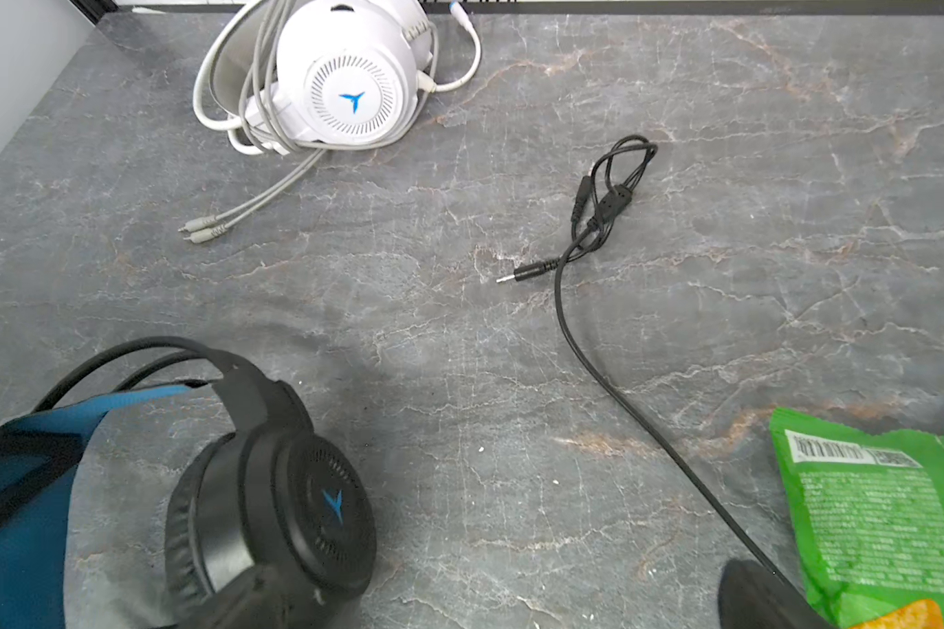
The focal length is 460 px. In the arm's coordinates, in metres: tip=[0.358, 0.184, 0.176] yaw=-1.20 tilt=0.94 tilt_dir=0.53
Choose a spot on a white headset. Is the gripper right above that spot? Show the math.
White headset: pixel (315, 76)
Going straight down, the gripper lands at: (562, 570)
Error right in the picture ≈ -0.144 m
Error up in the picture ≈ 0.286 m
Picture right, in the arm's axes = (cos(yaw), sin(yaw)) = (cos(-1.20), sin(-1.20)) = (0.362, -0.932)
Picture up, in the arm's axes = (-sin(yaw), cos(yaw)) = (0.932, 0.362)
Move = error right × picture right + error up × picture up = -0.144 × (0.362, -0.932) + 0.286 × (0.932, 0.362) = (0.214, 0.238) m
Goal = tip + move = (0.358, 0.184) + (0.214, 0.238) = (0.572, 0.422) m
Length of the move = √(0.214² + 0.238²) = 0.320 m
Lined up (within 0.02 m)? 0.320 ≥ 0.02, so no
